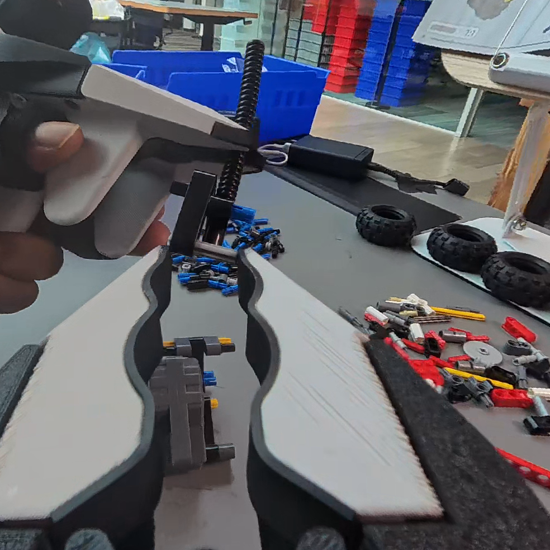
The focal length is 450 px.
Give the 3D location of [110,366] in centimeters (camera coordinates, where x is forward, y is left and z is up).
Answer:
(8.3, 3.3, -1.8)

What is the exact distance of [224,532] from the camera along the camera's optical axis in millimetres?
189

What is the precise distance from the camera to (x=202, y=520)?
7.56 inches

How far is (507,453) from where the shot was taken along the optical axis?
247 mm

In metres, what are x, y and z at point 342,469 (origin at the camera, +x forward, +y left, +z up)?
(0.070, -0.009, -0.030)

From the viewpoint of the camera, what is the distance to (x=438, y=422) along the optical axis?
8.1cm

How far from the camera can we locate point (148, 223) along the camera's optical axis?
0.614 feet

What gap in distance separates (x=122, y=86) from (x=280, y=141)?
601 millimetres

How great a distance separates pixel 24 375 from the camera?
79 millimetres

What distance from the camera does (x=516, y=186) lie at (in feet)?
1.529

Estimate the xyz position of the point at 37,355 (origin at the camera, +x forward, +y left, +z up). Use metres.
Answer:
(0.084, 0.049, -0.017)

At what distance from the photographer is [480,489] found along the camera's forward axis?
0.231 ft

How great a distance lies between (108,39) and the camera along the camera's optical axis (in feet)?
9.572
